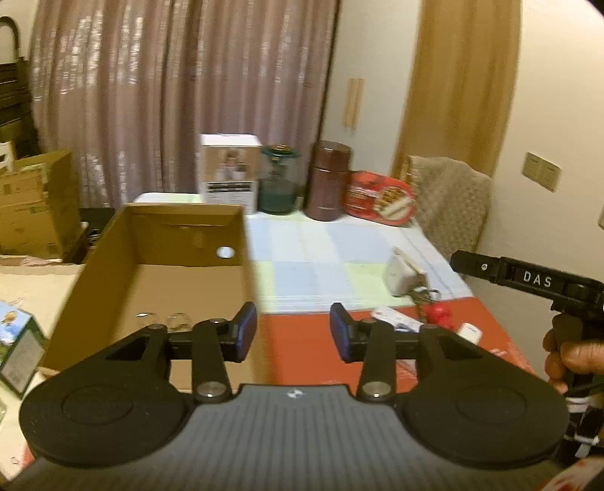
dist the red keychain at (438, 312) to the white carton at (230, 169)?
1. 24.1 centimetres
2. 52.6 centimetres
2
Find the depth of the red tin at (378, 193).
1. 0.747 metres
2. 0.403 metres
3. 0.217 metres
1
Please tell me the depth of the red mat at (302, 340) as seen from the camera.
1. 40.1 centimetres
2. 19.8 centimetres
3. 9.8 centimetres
1
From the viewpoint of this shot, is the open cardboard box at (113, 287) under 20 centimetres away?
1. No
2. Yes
1
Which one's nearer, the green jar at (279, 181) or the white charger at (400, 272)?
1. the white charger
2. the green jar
1
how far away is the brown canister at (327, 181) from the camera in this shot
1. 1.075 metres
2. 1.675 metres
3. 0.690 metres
3
